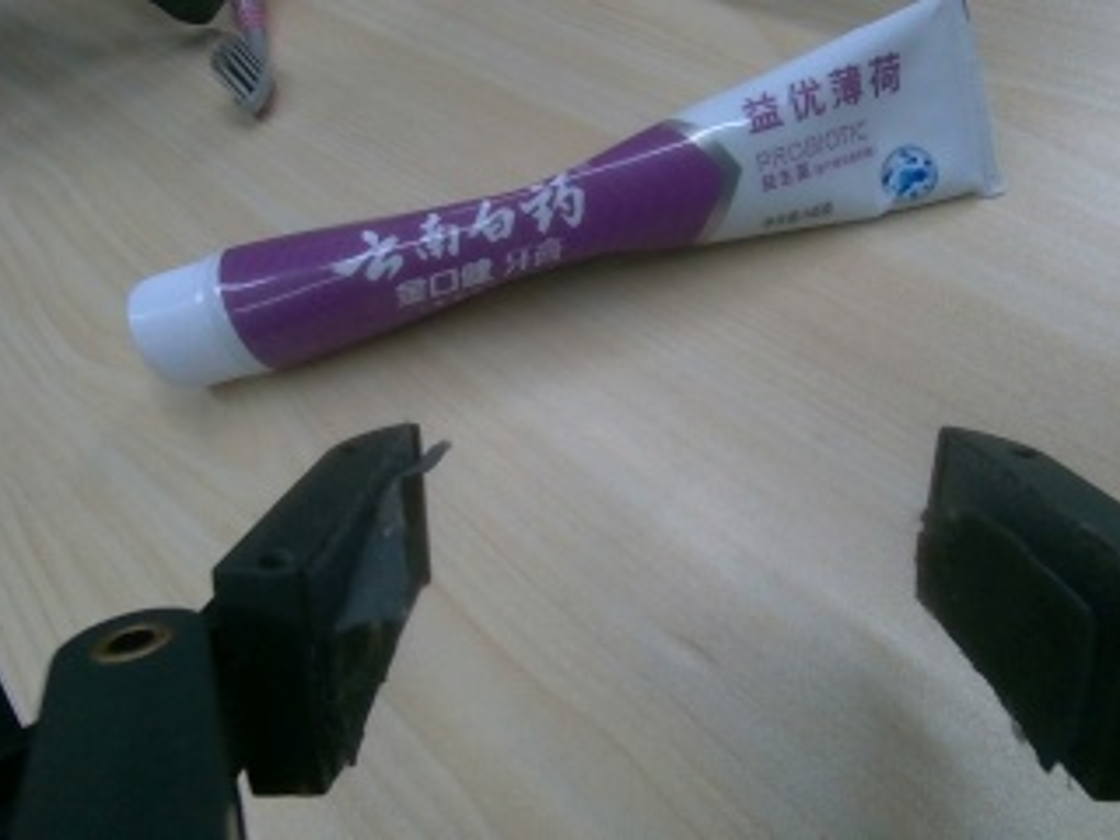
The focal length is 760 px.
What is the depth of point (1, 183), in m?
0.257
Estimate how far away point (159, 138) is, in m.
0.256
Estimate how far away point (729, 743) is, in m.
0.125
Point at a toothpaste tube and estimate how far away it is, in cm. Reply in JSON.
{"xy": [845, 138], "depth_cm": 16.8}
